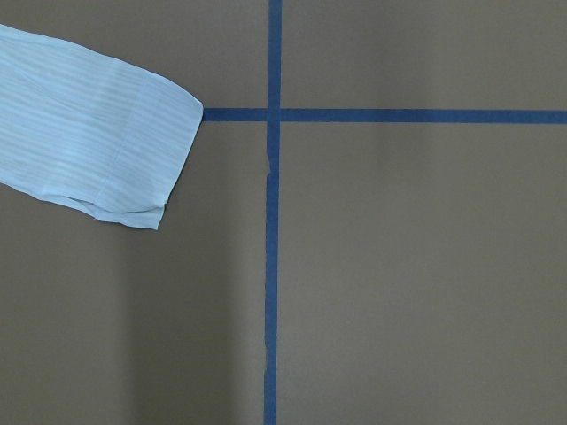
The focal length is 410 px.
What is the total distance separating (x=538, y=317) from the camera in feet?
1.05

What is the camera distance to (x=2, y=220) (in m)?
0.32

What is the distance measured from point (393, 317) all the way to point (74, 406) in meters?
0.27

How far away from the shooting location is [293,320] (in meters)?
0.32

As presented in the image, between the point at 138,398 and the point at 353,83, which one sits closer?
the point at 353,83

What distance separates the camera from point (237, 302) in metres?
0.32

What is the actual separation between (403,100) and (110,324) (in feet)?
0.94

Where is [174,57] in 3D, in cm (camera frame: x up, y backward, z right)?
(11.6, -31.0, -8.3)

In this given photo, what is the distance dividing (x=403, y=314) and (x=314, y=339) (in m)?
0.07

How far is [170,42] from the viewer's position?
30.9 cm

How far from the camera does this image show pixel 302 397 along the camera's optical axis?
0.33 m

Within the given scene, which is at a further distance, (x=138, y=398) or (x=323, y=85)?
(x=138, y=398)

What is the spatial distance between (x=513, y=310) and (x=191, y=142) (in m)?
0.28

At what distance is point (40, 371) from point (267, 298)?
7.67 inches

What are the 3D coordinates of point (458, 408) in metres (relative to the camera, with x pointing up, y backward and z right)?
(-0.158, -0.328, 0.139)

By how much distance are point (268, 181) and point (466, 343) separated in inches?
7.90

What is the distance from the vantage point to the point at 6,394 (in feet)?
1.09

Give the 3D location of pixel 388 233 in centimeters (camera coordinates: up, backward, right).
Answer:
(-1.7, -31.7, 8.0)

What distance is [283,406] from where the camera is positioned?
330 millimetres

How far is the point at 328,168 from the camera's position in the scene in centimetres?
31.4
